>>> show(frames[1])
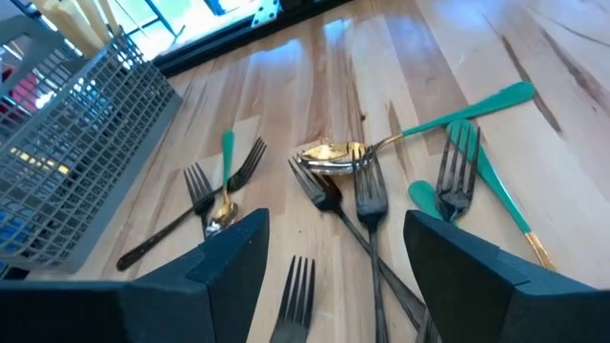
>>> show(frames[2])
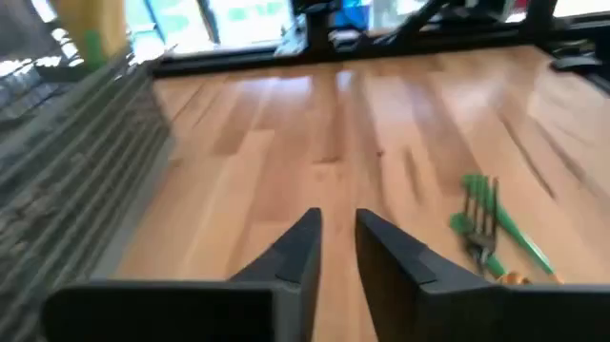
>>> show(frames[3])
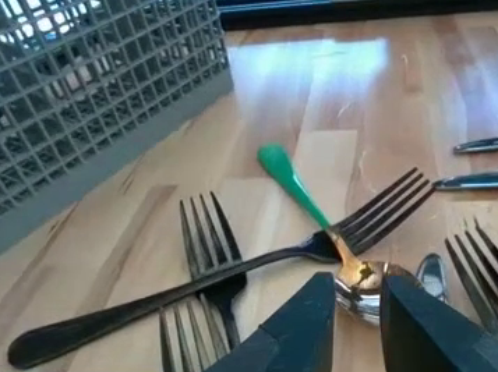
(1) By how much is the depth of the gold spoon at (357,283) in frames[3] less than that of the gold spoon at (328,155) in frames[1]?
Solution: 0.086 m
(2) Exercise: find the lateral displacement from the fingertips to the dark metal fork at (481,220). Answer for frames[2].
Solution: 0.131 m right
